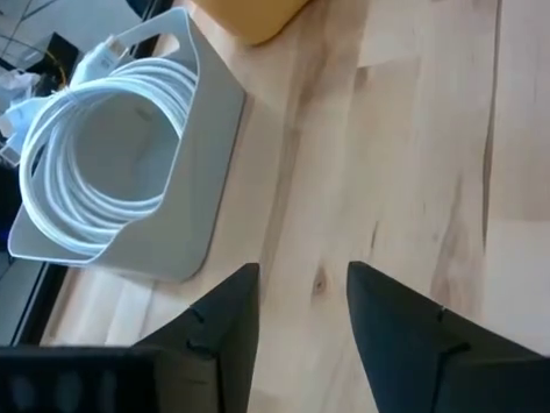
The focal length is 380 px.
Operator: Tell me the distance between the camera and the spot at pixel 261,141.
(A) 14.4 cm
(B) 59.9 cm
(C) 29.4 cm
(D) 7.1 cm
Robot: C
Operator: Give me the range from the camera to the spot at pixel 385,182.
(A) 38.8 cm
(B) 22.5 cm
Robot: B
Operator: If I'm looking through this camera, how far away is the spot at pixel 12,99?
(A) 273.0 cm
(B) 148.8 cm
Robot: A
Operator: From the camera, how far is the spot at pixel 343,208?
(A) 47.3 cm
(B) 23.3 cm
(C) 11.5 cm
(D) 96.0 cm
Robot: B
